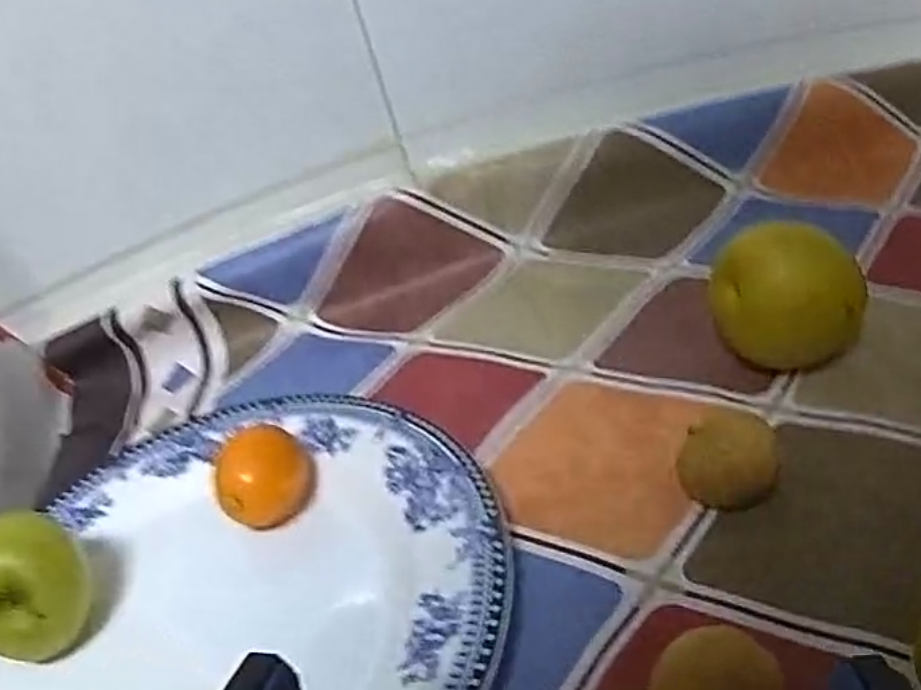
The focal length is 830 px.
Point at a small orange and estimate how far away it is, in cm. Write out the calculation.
Position in the image: (264, 478)
Endpoints: (264, 424), (264, 530)
Apparent size = 530 − 424 = 106 px
Physical size ≈ 3.4 cm
Distance from the camera = focal length × physical size / apparent size = 830 × 3.4 / 106 = 26.6 cm
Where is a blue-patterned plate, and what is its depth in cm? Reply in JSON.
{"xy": [434, 609], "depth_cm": 20.8}
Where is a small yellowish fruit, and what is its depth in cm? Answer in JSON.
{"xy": [715, 689], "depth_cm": 16.1}
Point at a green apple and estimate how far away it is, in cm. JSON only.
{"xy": [20, 584], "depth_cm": 21.4}
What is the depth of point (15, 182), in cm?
32.3
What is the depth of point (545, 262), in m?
0.368
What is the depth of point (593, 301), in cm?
33.0
